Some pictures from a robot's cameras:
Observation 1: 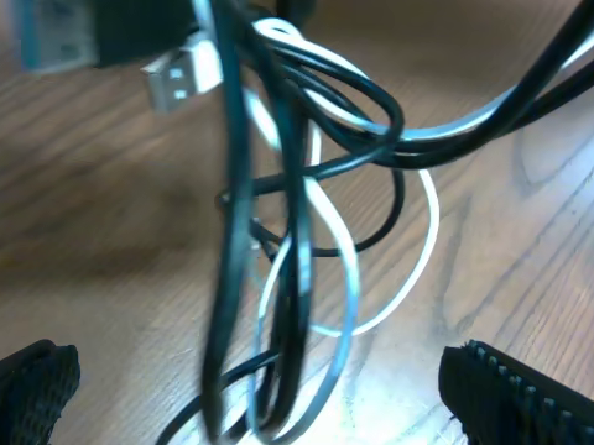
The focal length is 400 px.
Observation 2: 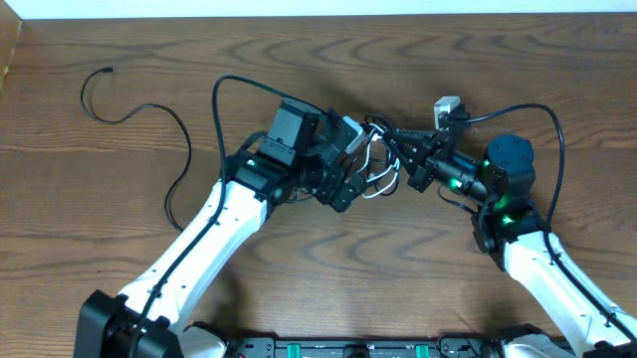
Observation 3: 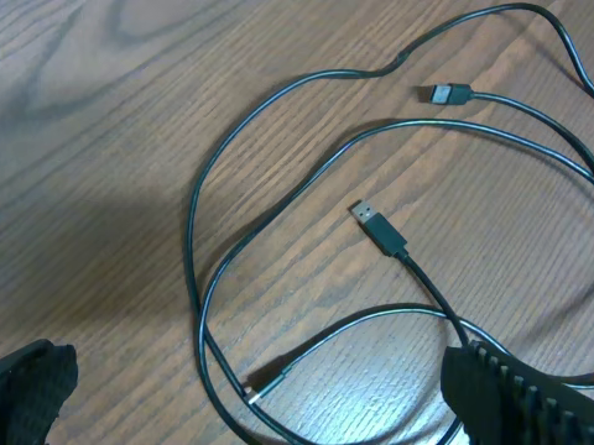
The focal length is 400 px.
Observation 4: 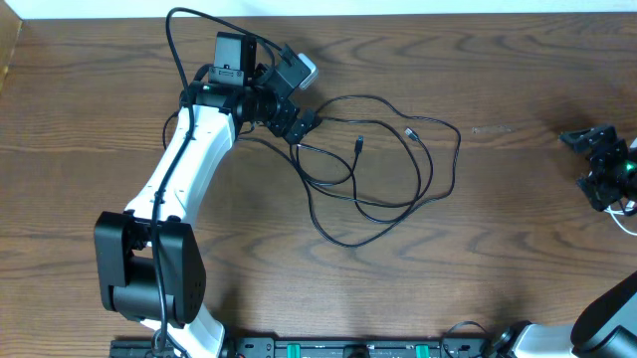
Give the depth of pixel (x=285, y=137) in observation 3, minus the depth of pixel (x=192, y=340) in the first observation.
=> 1.8 inches
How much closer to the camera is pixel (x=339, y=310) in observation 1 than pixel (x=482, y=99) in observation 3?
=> 1.8 inches
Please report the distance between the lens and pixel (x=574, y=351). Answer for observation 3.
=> 10.5 inches
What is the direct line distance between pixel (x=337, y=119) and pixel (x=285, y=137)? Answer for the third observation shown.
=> 1.6 inches
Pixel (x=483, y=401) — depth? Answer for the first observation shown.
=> 3.3 inches
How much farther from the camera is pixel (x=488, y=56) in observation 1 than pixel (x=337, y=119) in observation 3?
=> 2.4 inches
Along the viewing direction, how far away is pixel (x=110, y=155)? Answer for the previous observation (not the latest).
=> 10.3 inches
